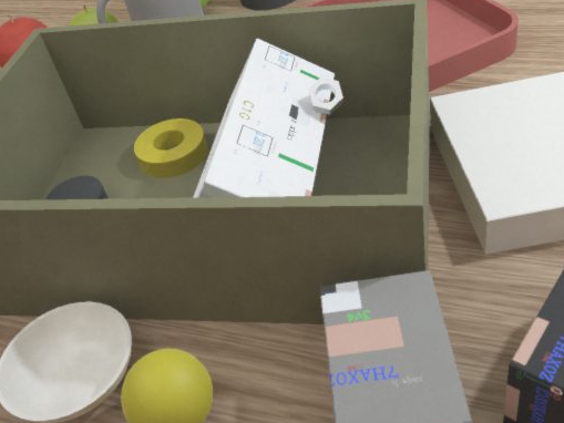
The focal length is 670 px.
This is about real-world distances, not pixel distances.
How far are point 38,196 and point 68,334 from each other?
0.191m

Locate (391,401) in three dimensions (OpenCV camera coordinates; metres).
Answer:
(0.059, 0.102, 0.362)

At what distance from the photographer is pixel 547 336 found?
14.29 inches

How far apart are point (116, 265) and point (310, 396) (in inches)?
6.51

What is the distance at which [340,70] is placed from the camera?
0.630 m

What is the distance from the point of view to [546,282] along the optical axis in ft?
1.594

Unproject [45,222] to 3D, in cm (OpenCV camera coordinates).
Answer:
(-16.2, 0.7, 46.2)

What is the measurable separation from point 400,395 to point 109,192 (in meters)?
0.383

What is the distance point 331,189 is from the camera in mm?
594

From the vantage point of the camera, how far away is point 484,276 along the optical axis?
0.500m

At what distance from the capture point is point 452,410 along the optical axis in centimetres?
35.2

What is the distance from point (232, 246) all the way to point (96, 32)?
31.3cm

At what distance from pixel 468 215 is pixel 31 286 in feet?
1.150

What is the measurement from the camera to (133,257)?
47.4 cm

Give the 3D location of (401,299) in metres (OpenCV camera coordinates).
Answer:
(0.073, 0.054, 0.410)

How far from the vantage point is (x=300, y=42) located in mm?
617

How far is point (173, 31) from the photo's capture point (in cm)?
63.0
